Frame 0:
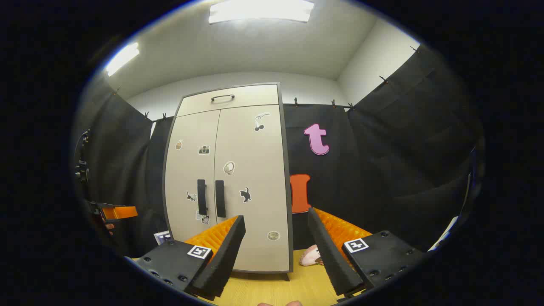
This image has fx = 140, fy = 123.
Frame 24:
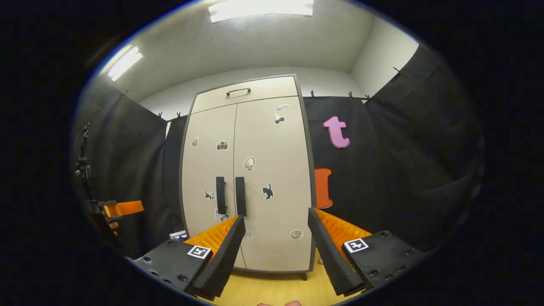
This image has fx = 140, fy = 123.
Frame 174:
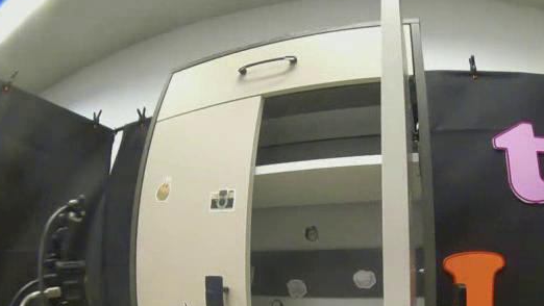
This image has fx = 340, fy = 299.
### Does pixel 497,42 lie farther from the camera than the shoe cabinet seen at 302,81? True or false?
True

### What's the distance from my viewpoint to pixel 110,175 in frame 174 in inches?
55.9 inches

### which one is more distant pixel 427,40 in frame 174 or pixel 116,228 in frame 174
Pixel 427,40 in frame 174

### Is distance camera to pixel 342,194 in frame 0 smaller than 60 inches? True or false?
True

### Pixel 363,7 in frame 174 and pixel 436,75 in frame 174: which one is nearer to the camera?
Pixel 436,75 in frame 174

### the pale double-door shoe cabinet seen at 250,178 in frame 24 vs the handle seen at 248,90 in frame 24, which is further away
The handle

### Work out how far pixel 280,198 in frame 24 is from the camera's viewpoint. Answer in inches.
16.4 inches

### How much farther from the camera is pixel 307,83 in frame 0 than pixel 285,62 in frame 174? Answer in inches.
52.2 inches

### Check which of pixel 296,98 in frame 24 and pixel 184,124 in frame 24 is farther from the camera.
Pixel 184,124 in frame 24

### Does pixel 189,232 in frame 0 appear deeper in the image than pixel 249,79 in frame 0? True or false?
False

